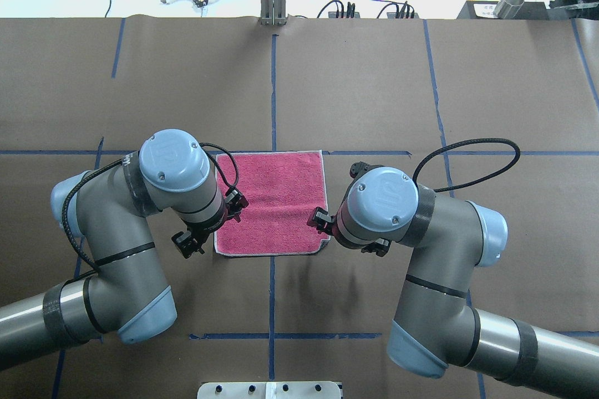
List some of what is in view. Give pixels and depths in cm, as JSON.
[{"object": "black tray under cup", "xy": [472, 10], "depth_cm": 110.4}, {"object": "aluminium frame post", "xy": [272, 12], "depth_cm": 98.9}, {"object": "silver metal cup", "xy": [505, 9], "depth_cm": 107.5}]
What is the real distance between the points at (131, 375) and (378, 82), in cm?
85.3
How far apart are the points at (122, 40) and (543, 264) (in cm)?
112.2
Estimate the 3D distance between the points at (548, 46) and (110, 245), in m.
1.151
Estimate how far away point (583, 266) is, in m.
0.814
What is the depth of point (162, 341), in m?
0.751
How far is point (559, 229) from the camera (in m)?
0.837
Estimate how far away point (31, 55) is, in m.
0.985
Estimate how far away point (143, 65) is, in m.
0.978
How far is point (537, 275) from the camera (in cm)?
79.9
